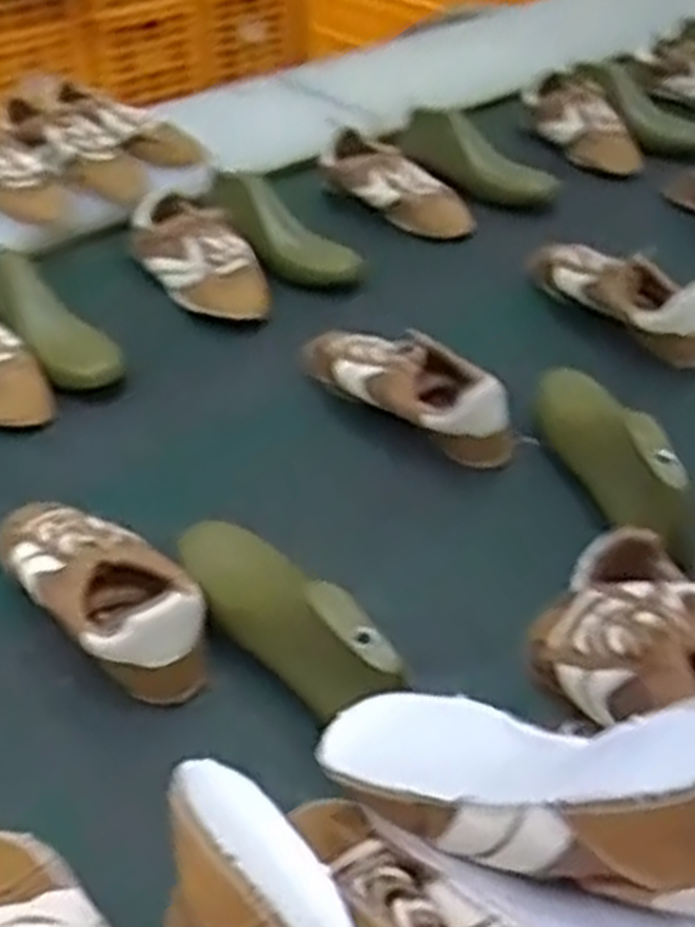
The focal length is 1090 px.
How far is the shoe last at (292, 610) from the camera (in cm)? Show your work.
Endpoints: (197, 522), (379, 693)
True span ≈ 16.8 cm
Span in the image = √((379 − 197)² + (693 − 522)²) = 250 px
Distance from the camera = focal length × true span ÷ span in the image = 1090 × 16.8 ÷ 250 = 73.2 cm
